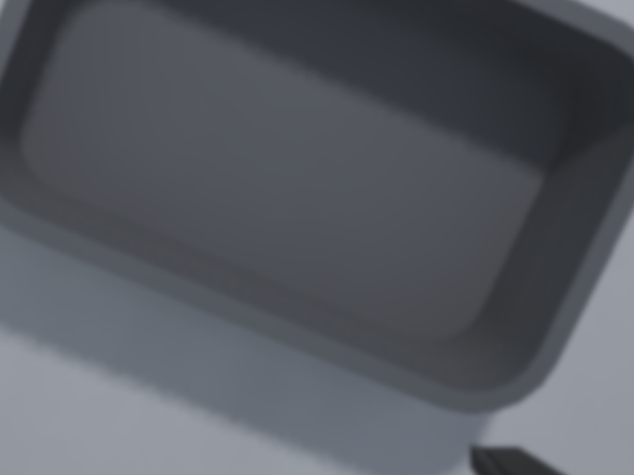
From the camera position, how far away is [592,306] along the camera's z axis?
1.104ft

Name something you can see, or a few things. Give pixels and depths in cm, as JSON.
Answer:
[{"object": "bin", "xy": [309, 116], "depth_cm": 30.5}]

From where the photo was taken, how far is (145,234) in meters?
0.29

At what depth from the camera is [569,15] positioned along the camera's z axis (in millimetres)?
255

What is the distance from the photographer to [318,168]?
30.9cm

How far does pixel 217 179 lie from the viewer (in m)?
0.30

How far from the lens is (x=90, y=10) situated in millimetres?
286

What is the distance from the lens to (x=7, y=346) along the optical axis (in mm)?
308

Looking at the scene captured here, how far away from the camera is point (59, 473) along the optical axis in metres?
0.32
